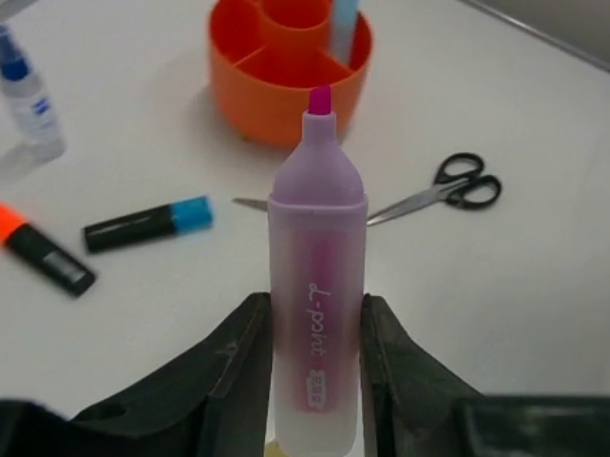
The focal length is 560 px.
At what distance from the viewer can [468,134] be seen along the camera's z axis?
0.59 metres

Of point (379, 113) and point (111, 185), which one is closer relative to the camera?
point (111, 185)

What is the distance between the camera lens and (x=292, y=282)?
133 millimetres

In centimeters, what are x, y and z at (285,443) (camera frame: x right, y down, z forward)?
(-0.5, 6.0, 15.4)

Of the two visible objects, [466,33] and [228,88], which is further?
[466,33]

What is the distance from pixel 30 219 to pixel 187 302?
0.498 ft

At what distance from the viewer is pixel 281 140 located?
1.675 feet

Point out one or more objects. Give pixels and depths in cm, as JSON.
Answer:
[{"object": "lilac marker", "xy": [319, 202], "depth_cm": 12.5}, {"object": "blue-capped black marker", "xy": [148, 222], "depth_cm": 46.8}, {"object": "orange-capped black marker", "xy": [37, 249], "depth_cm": 44.4}, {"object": "round orange tub", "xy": [240, 74], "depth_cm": 46.1}, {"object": "small blue-capped bottle", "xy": [26, 97], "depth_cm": 44.7}]

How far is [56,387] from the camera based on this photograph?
402 mm

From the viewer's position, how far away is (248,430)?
0.348 feet

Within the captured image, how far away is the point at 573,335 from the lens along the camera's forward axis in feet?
1.54

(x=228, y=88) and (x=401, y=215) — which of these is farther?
(x=401, y=215)

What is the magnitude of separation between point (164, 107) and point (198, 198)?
0.13 m

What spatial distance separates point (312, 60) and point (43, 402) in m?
0.34

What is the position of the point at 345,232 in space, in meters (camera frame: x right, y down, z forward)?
(0.009, 0.001, 0.127)

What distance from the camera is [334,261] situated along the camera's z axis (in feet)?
0.43

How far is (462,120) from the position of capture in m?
0.60

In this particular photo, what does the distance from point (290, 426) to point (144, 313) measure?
1.026ft
